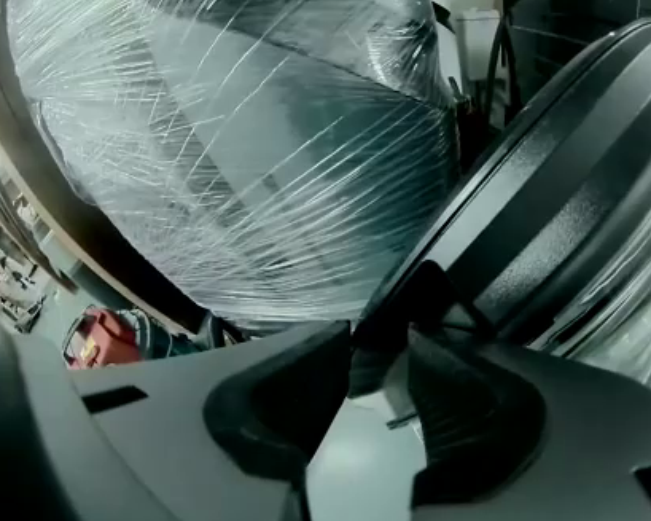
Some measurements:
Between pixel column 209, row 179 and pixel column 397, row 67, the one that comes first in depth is pixel column 397, row 67.
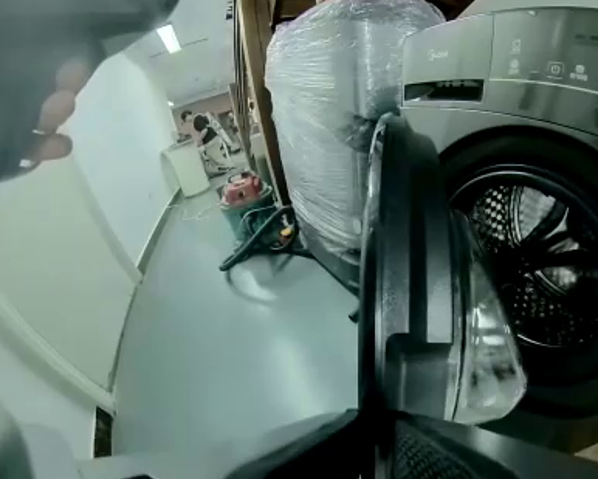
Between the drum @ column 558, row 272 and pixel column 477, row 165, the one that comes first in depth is pixel column 477, row 165.
